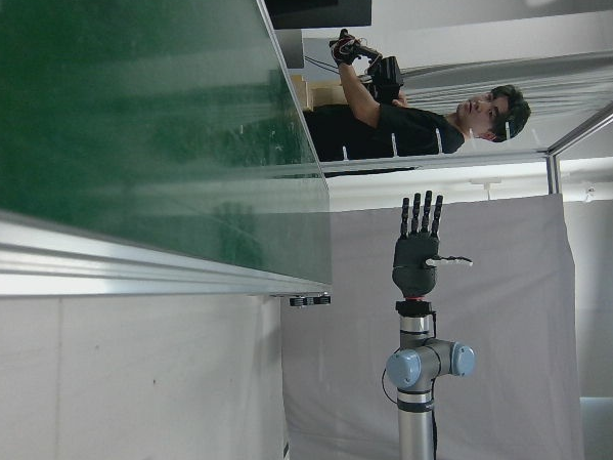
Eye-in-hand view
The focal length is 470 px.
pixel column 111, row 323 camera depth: 21 inches
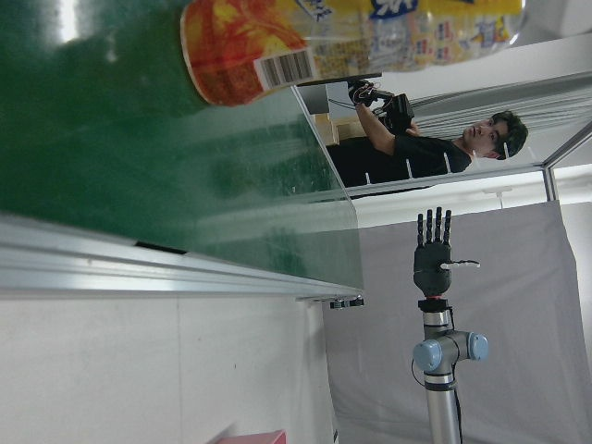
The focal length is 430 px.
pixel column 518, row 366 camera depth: 61 inches
